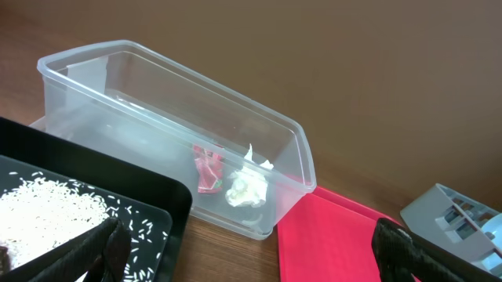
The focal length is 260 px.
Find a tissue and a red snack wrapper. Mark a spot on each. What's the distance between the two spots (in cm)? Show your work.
Tissue: pixel (246, 194), depth ≈ 28.7 cm
Red snack wrapper: pixel (208, 160), depth ≈ 26.4 cm
Offset in the image plane ≈ 5.6 cm
Depth offset = 28.7 - 26.4 = 2.3 cm
Straight-line distance = sqrt(offset in the image plane^2 + depth offset^2) = sqrt(5.6^2 + 2.3^2) = 6.1 cm
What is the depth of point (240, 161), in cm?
26.0
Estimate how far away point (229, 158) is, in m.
0.259
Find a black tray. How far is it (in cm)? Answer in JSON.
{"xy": [28, 146], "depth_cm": 25.2}
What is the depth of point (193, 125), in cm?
44.4
